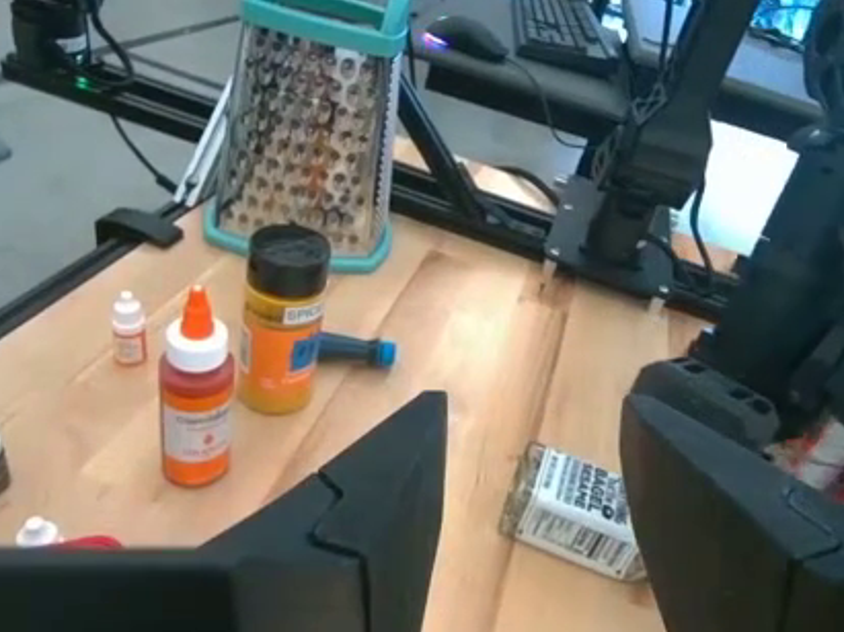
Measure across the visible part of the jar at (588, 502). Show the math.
Real size ≈ 5.3 cm
Edge pixels: (566, 558), (602, 469)
Size in the image = √((602 − 566)² + (558 − 469)²) = 96 px
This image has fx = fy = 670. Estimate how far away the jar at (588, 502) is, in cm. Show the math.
Distance from the camera = focal length × real size ÷ size in the image = 670 × 5.3 ÷ 96 = 37.0 cm
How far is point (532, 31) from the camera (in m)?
1.032
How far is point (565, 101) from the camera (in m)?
0.931
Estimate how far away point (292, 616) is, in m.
0.043
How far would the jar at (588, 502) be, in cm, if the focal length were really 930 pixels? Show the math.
Distance from the camera = focal length × real size ÷ size in the image = 930 × 5.3 ÷ 96 = 51.3 cm
